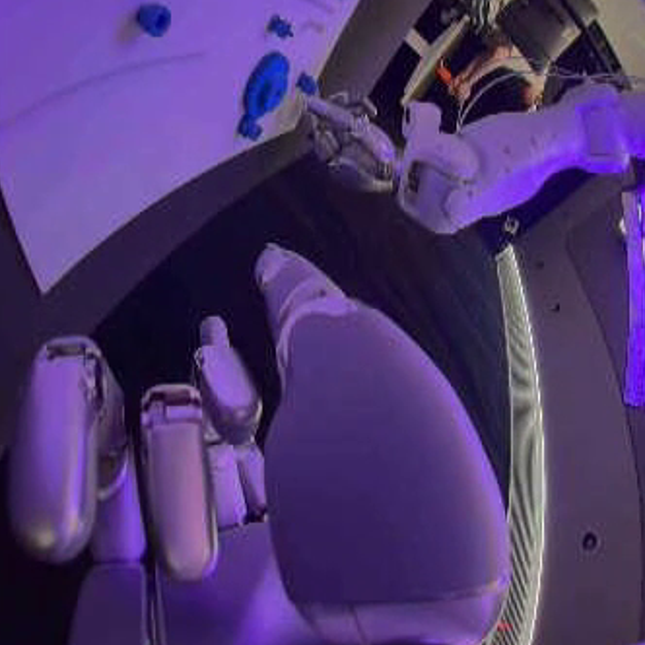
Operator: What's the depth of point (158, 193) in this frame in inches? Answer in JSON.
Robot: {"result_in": 8.1}
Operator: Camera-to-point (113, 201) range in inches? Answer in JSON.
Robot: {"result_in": 6.2}
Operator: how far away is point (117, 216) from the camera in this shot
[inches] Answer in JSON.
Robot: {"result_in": 6.7}
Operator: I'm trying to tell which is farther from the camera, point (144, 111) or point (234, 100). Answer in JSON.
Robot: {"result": "point (234, 100)"}
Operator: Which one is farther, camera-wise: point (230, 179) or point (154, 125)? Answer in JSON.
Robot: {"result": "point (230, 179)"}
